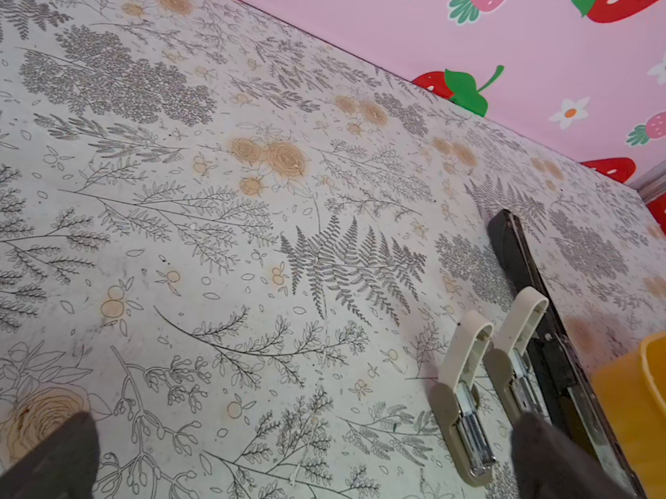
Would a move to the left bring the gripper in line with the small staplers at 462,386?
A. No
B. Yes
A

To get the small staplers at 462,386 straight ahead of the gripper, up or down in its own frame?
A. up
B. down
B

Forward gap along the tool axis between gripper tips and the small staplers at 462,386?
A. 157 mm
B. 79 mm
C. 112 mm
A

